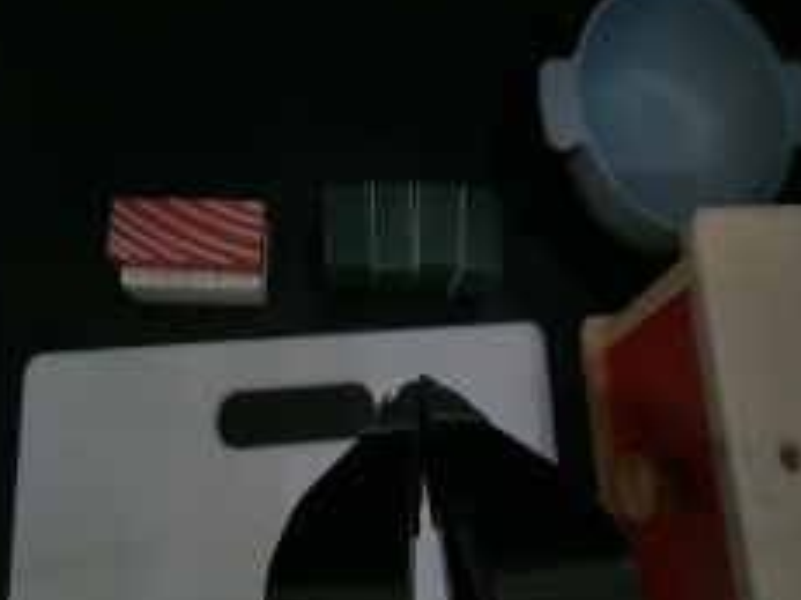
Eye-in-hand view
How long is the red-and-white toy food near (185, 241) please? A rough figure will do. Approximately 8 cm
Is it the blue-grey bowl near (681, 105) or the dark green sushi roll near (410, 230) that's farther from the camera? The blue-grey bowl
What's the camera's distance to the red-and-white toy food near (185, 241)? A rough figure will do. Approximately 29 cm
